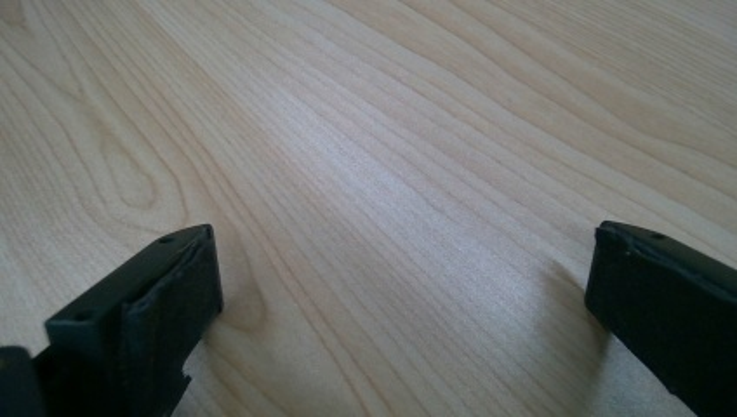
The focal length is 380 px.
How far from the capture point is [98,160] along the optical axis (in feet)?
0.379

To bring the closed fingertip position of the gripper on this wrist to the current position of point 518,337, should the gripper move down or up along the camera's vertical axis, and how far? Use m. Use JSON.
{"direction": "down", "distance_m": 0.025}

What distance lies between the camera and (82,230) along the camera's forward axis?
0.344 feet

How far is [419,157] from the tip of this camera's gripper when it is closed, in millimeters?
23

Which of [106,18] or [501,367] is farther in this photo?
[106,18]

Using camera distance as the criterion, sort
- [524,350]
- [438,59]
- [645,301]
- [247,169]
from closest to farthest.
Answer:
[645,301] → [524,350] → [247,169] → [438,59]

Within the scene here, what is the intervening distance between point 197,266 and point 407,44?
108mm

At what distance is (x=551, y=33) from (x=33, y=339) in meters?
0.185

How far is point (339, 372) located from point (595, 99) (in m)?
0.118

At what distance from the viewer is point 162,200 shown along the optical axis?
10.9 cm

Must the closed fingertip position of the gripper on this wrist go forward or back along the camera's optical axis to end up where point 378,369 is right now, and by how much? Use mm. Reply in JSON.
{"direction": "back", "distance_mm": 24}

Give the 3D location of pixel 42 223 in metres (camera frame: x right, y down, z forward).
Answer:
(-0.092, 0.004, 0.106)

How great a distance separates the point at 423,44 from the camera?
0.455 ft

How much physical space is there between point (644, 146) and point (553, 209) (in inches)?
1.57

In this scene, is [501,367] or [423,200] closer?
[501,367]

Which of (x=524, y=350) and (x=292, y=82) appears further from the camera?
(x=292, y=82)

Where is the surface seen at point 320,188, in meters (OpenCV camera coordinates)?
(-0.014, -0.006, 0.111)

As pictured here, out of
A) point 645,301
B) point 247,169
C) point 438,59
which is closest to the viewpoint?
point 645,301

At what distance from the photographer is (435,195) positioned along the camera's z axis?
11.0cm

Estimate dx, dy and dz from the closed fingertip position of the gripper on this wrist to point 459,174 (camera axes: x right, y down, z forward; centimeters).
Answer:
(1.9, -1.7, 0.0)

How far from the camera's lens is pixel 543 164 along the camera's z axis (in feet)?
0.376

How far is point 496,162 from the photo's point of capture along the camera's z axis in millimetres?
115

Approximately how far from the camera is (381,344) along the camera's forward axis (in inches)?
3.58

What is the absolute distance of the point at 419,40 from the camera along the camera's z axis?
0.140 metres

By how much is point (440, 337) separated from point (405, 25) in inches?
4.48

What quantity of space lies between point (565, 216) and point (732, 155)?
6.1cm

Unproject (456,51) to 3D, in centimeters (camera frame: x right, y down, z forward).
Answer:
(3.2, -5.7, 13.7)
